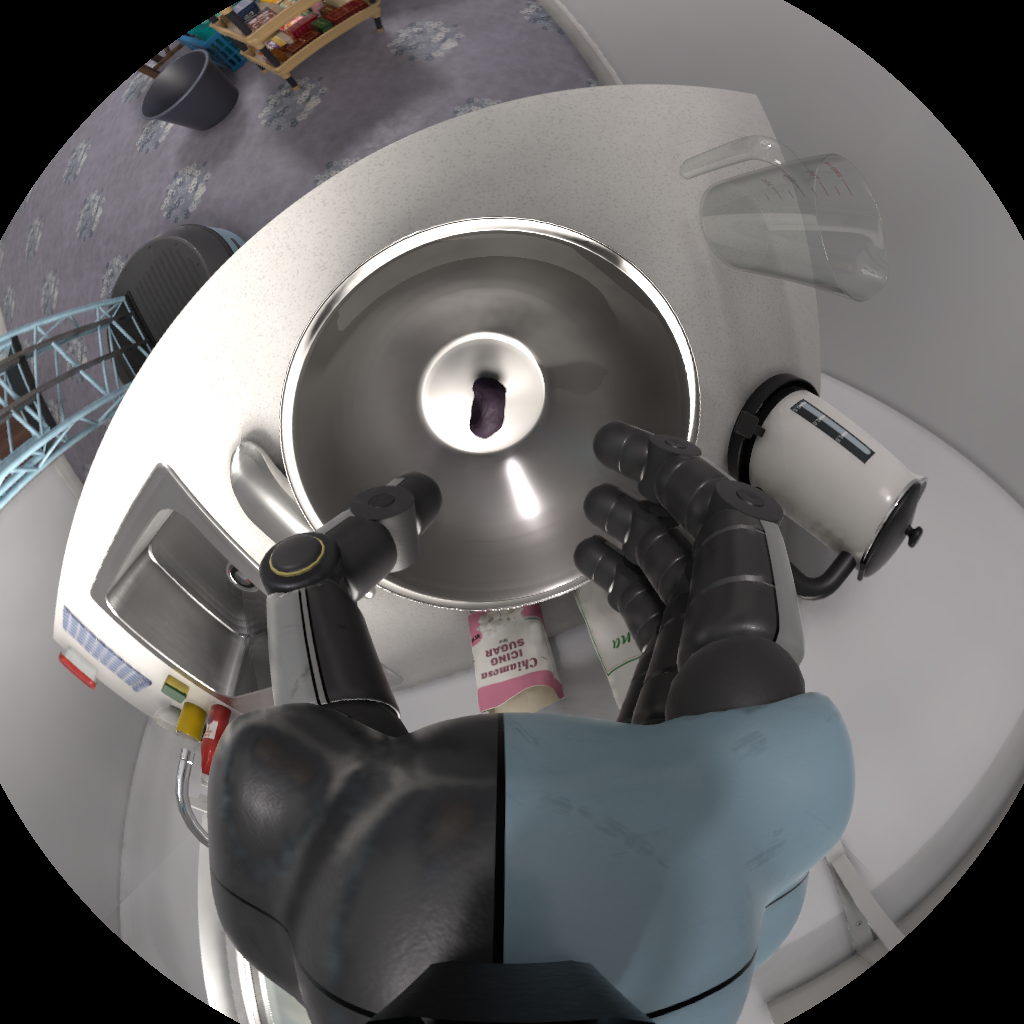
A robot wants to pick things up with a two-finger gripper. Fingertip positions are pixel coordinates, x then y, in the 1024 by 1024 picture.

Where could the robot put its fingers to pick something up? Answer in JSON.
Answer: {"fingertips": [[459, 400], [512, 405]]}

